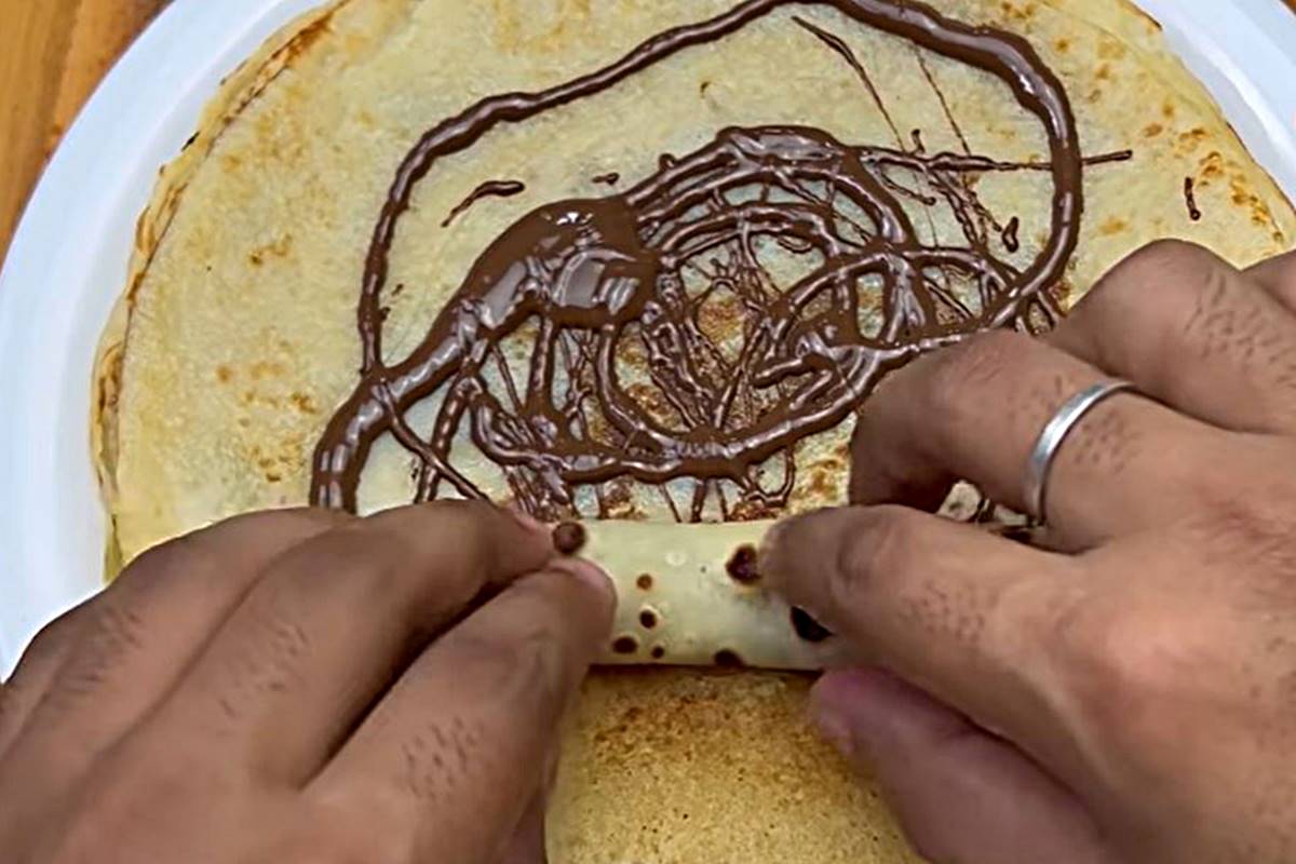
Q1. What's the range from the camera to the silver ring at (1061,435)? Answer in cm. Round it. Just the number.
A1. 34

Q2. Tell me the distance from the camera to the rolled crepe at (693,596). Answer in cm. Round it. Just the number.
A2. 44

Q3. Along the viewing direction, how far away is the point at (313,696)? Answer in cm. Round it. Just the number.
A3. 33

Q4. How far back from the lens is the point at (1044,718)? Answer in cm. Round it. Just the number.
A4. 33

